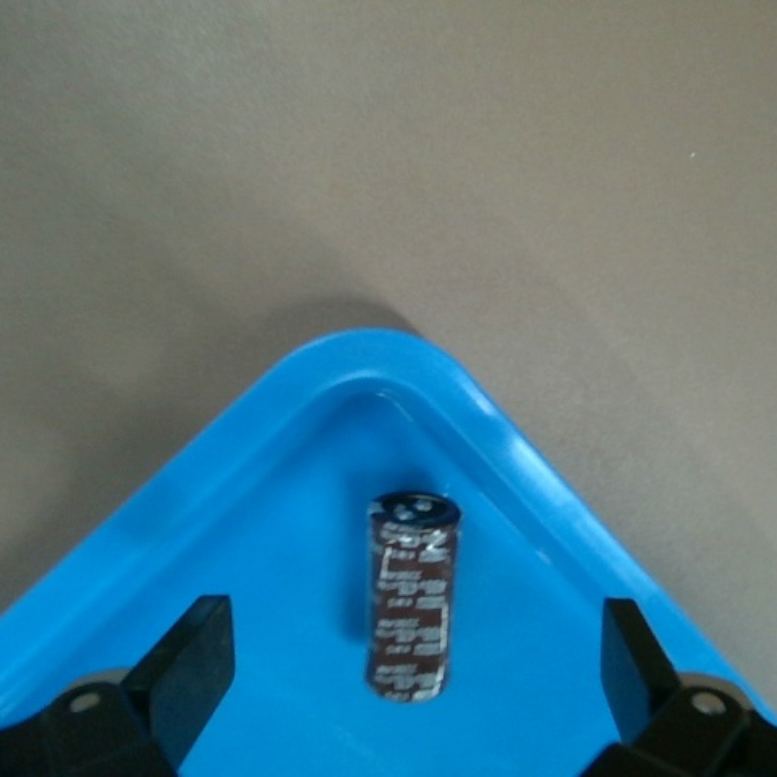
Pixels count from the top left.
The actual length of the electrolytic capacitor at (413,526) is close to six centimetres.
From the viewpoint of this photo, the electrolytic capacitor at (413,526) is nineteen centimetres away.
